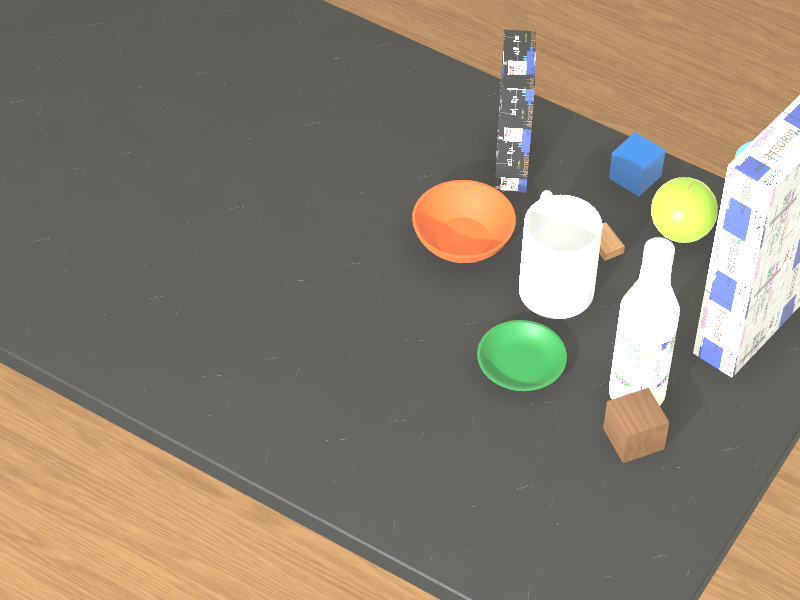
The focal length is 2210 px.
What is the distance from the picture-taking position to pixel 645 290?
2.186 metres

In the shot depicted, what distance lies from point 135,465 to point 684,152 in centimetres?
111.1

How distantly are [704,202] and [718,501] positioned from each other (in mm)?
358

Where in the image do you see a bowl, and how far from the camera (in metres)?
[463,220], 2.478 metres

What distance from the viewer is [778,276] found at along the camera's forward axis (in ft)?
7.497

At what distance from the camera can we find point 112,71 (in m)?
2.626

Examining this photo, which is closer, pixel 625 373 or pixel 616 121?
pixel 625 373

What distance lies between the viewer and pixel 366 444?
90.04 inches

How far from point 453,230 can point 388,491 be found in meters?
0.357

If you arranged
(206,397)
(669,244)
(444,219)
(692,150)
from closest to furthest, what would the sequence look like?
1. (669,244)
2. (206,397)
3. (444,219)
4. (692,150)

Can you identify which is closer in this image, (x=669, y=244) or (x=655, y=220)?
(x=669, y=244)

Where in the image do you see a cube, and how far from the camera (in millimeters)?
[635, 425], 2247 millimeters

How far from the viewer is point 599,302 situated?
241.0cm

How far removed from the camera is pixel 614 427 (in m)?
2.268

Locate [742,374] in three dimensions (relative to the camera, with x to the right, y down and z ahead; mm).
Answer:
(365, 79, 2350)

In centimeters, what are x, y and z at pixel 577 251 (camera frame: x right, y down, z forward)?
(18.6, -5.1, 231.2)

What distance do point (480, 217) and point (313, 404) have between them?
31.4 centimetres

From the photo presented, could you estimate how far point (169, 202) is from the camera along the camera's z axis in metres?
2.496

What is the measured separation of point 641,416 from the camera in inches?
88.77
